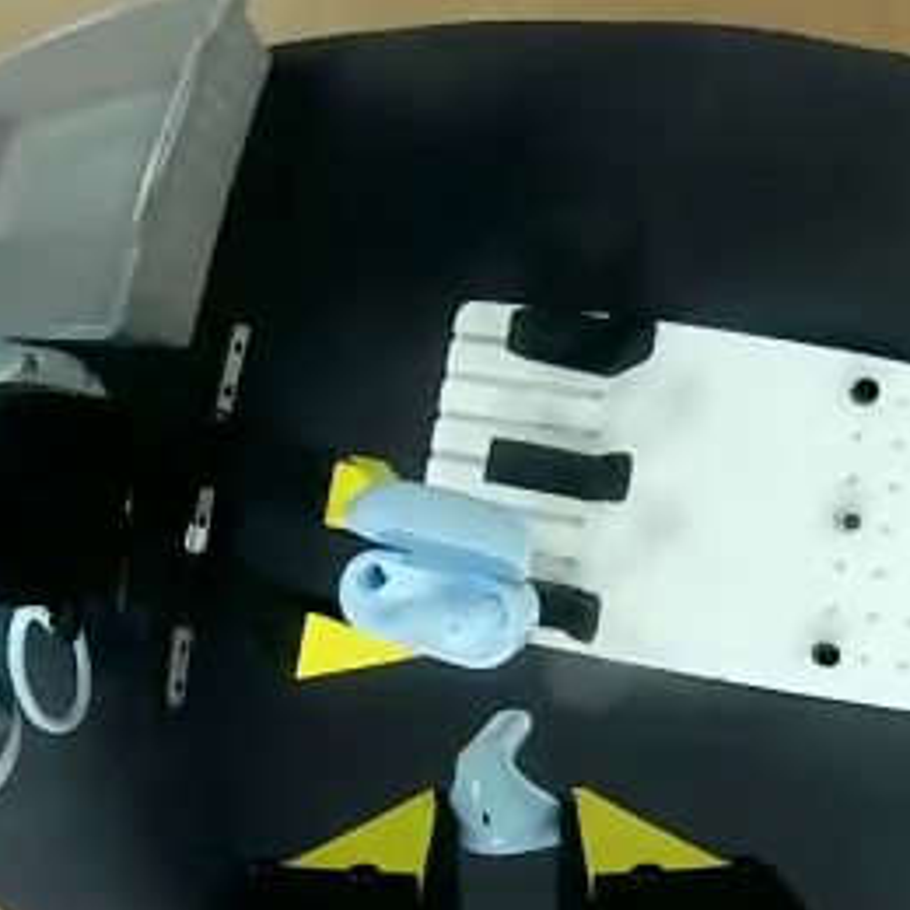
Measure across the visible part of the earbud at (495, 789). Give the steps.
Real size: about 1.2 cm
Endpoints: (448, 802), (529, 780)
Size in the image = sqrt((529 - 448)^2 + (802 - 780)^2) = 84 px
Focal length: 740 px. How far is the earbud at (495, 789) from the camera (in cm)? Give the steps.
Depth = focal length * real size / size in the image = 740 * 1.2 / 84 = 10.6 cm
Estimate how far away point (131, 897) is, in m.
0.398
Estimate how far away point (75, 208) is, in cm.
43.4
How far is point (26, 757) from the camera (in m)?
0.418
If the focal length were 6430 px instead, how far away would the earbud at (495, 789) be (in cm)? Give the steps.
Depth = focal length * real size / size in the image = 6430 * 1.2 / 84 = 91.9 cm
